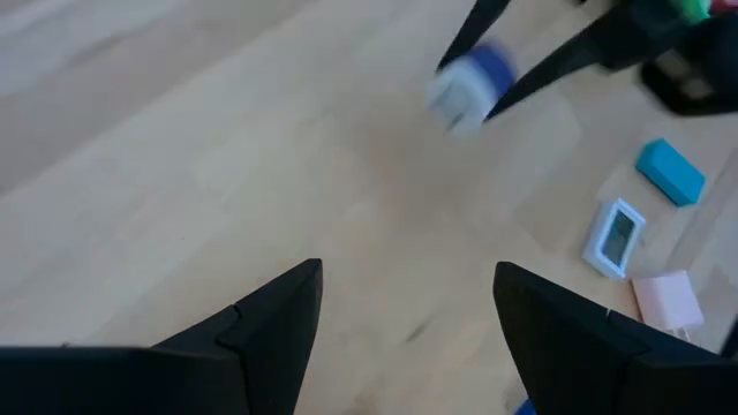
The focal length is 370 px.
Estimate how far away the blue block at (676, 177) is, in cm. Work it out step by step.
Actual span ≈ 6.8 cm
Edge pixels: (643, 148), (698, 197)
Span in pixels = √((698 − 643)² + (197 − 148)²) = 74 px
Distance = focal length × actual span / span in pixels = 370 × 6.8 / 74 = 34.0 cm
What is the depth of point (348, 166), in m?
0.277
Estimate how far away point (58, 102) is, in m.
0.231
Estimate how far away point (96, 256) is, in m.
0.221
